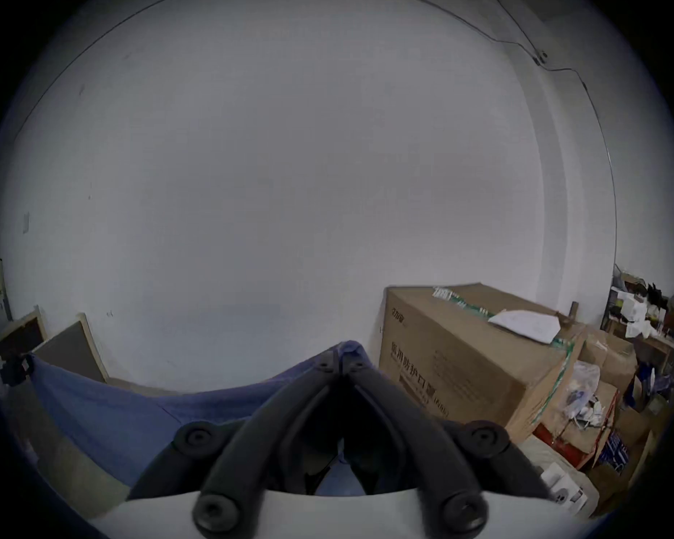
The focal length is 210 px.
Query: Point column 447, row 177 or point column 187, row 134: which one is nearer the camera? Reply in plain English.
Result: Point column 187, row 134 is the nearer one.
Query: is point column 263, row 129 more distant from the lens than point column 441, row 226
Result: no
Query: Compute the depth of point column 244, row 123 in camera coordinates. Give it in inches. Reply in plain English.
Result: Close to 21.6 in.
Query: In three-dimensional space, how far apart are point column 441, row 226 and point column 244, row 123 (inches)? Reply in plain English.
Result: 33.8 in
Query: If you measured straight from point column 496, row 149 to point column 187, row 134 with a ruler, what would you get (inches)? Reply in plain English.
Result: approx 56.9 in
